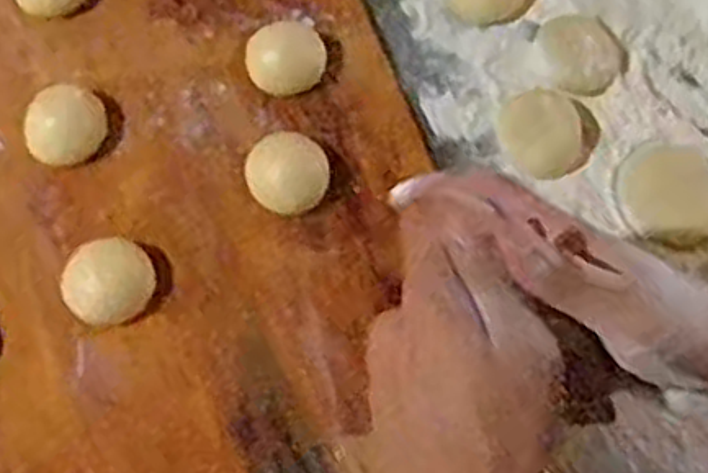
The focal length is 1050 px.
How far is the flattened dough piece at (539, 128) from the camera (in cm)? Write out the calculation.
Opposite edges: (494, 130), (593, 130)
Physical size: about 5.9 cm
Size in pixels = 593 - 494 = 99 px
Depth = focal length * physical size / size in pixels = 1050 * 5.9 / 99 = 62.6 cm
